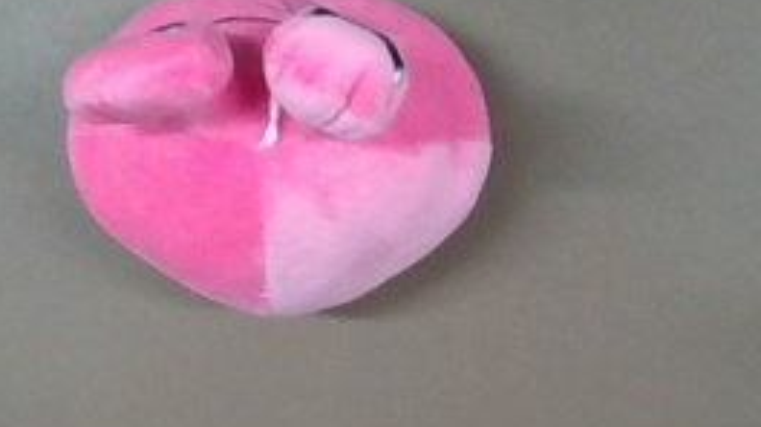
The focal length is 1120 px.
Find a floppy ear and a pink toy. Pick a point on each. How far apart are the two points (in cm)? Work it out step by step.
Floppy ear: at (157, 76), depth ≈ 38.5 cm
Pink toy: at (278, 134), depth ≈ 42.3 cm
Offset in the image plane ≈ 4.1 cm
Depth offset = 42.3 − 38.5 = 3.8 cm
Distance = √(offset in the image plane² + depth offset²) = √(4.1² + 3.8²) = 5.6 cm
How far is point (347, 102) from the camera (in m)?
0.384
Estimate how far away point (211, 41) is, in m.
0.392
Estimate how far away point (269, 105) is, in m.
0.419
